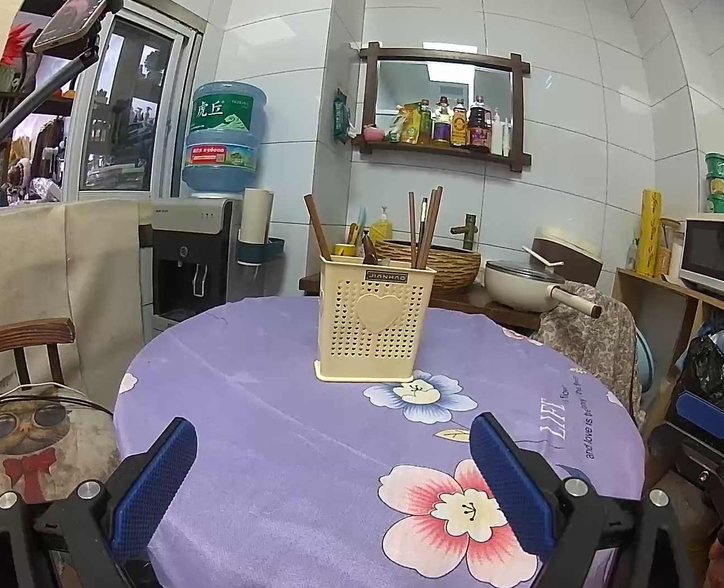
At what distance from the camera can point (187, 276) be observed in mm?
1009

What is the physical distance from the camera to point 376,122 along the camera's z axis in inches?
55.62

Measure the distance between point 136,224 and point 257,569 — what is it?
112.6cm

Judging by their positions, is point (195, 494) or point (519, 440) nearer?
point (195, 494)

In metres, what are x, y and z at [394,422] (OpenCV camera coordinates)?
(0.037, 0.138, 0.350)

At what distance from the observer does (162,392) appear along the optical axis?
332mm

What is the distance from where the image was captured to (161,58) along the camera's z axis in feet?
2.935

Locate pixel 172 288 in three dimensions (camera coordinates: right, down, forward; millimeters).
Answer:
(-645, -28, 1037)

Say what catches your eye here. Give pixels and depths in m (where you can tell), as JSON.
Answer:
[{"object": "purple flowered cloth", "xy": [278, 462], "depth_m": 0.261}, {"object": "cream perforated utensil holder", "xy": [372, 325], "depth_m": 0.420}, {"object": "water dispenser", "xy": [202, 256]}, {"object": "cat cushion", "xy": [23, 446]}]

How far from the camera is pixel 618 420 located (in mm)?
363

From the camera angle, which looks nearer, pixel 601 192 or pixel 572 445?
pixel 572 445

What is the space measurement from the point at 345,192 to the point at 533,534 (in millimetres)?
1474

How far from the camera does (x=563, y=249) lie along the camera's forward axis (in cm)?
108.2

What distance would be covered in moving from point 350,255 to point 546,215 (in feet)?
2.850

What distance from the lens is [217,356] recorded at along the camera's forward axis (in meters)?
0.445

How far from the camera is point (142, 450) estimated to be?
0.764 ft

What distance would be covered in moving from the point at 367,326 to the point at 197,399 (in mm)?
221

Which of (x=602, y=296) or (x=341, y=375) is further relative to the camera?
(x=602, y=296)
